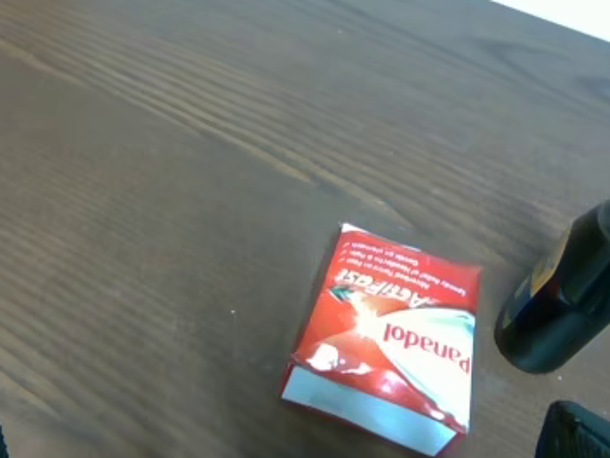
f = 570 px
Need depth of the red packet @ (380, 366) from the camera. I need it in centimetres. Estimated at 21.9 cm.
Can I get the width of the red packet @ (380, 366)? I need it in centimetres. Close to 6.6 cm.
